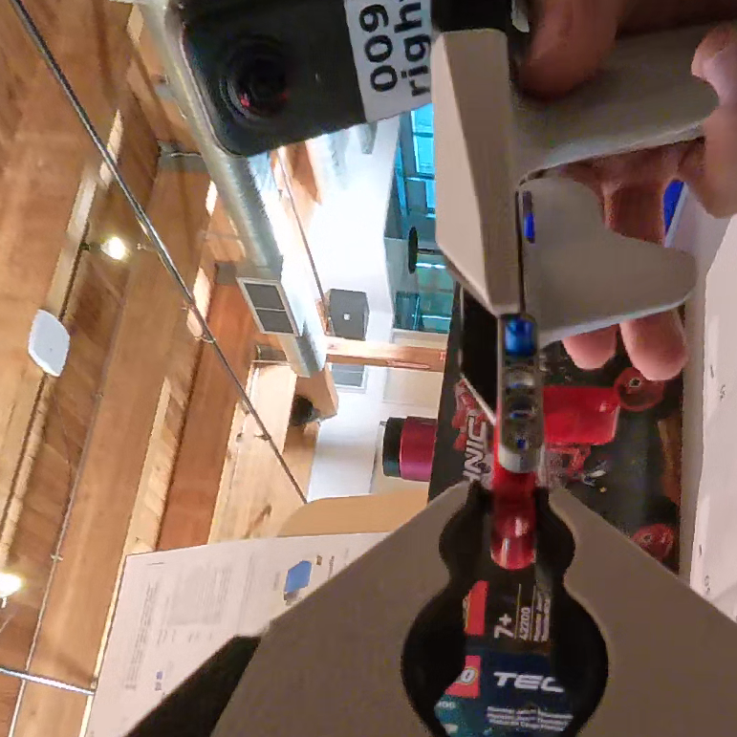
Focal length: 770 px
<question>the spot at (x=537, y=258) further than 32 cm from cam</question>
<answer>no</answer>
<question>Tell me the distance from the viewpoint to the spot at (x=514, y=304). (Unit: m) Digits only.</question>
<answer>0.145</answer>
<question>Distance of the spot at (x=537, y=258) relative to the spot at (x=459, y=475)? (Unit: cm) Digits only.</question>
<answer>23.9</answer>
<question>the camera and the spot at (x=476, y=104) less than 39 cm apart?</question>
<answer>yes</answer>
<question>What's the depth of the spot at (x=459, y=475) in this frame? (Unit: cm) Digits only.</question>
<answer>42.7</answer>
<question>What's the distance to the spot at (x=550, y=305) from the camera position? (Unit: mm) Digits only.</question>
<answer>192</answer>
